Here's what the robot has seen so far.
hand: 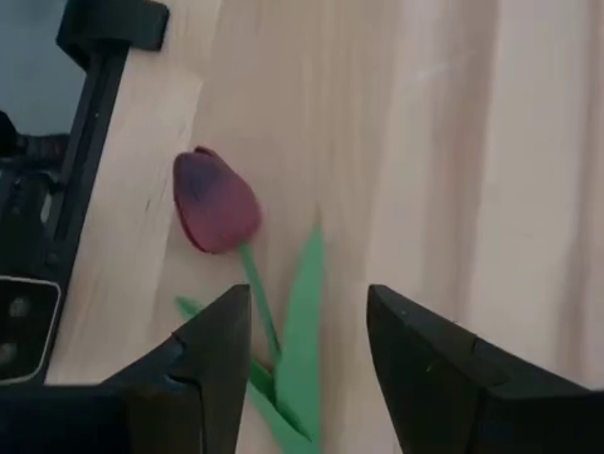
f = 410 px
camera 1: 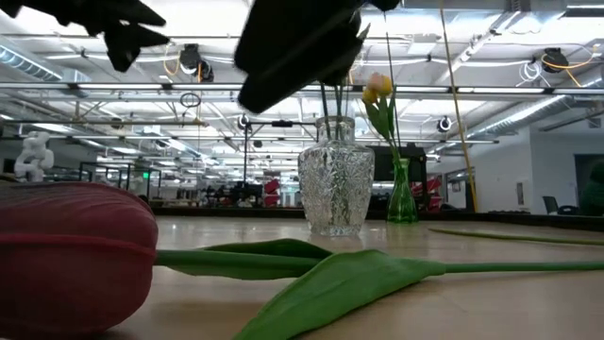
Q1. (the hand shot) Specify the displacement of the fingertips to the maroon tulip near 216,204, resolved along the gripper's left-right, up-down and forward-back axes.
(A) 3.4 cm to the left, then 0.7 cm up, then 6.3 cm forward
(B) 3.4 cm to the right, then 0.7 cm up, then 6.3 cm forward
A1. (A)

